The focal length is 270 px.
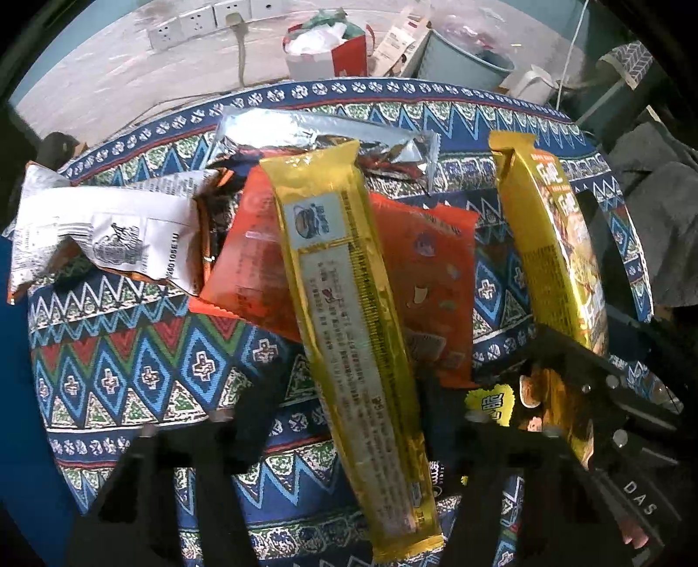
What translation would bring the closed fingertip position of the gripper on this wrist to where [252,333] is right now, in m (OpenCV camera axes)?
(-0.050, -0.014, 0.005)

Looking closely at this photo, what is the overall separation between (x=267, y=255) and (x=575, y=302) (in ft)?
0.455

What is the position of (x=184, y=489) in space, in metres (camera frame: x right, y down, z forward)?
(-0.097, 0.116, 0.105)

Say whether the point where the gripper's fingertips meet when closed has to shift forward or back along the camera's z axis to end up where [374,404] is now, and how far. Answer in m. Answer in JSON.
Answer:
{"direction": "back", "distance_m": 0.047}

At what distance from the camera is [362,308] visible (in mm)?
83

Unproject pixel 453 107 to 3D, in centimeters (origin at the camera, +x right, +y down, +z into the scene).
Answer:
(8.5, -14.9, 16.3)

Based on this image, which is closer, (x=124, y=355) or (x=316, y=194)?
(x=316, y=194)

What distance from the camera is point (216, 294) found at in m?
0.114

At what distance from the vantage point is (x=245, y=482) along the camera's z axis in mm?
116

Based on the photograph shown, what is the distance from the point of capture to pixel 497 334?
0.156m

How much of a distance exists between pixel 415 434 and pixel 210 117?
0.214m

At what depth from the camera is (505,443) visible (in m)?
0.061

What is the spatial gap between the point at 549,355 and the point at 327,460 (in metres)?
0.126

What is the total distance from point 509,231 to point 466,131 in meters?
0.085

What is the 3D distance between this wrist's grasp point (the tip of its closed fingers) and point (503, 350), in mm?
107

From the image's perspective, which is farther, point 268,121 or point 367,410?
point 268,121

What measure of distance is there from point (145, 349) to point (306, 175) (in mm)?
129

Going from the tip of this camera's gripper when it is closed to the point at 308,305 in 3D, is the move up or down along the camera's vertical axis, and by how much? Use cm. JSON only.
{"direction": "up", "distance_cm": 3.1}

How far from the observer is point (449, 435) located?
0.070m

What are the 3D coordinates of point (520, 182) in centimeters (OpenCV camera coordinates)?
(7.8, -5.1, 9.5)

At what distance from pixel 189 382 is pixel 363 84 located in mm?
225

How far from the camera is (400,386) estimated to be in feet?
0.273

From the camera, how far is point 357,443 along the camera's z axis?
84 millimetres

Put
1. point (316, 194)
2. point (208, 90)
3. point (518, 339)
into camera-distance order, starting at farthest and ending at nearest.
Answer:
point (208, 90), point (518, 339), point (316, 194)

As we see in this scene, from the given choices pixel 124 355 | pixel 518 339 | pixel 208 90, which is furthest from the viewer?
pixel 208 90

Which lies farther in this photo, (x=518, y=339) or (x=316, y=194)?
(x=518, y=339)

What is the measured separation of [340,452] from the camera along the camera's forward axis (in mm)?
84
